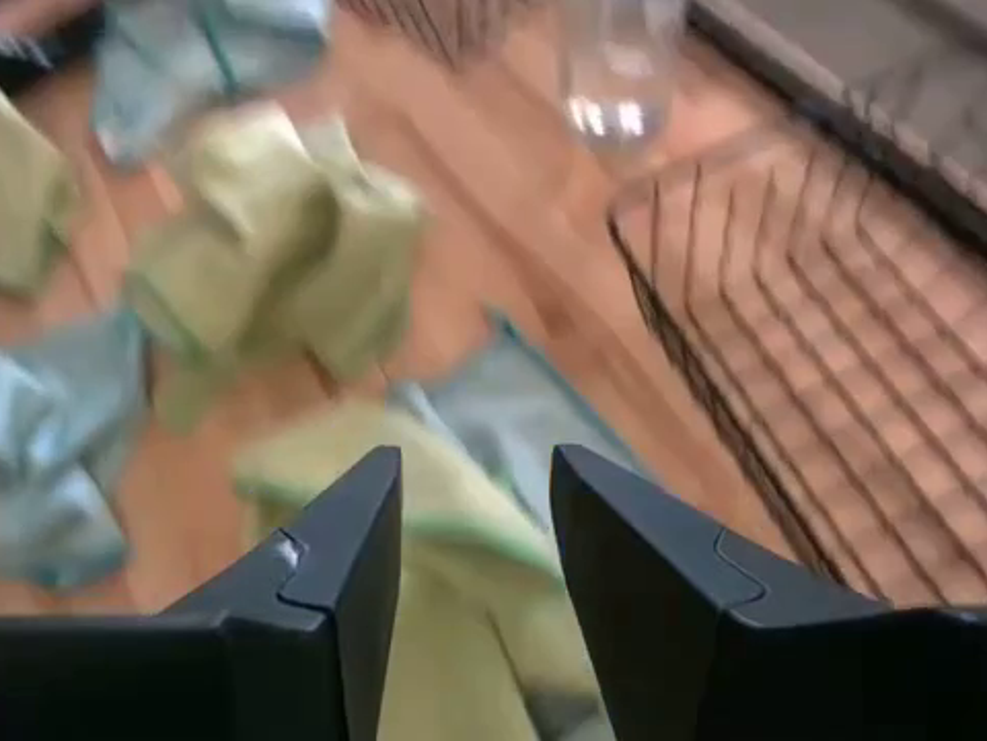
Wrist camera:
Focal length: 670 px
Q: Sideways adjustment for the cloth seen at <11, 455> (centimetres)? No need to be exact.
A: 29 centimetres left
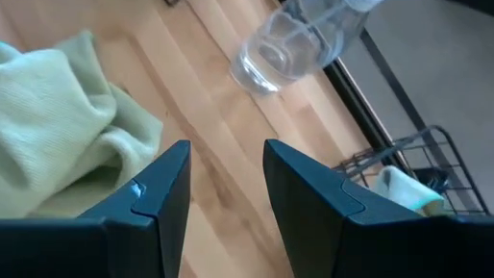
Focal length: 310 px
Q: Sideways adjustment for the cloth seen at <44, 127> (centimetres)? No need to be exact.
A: 14 centimetres left
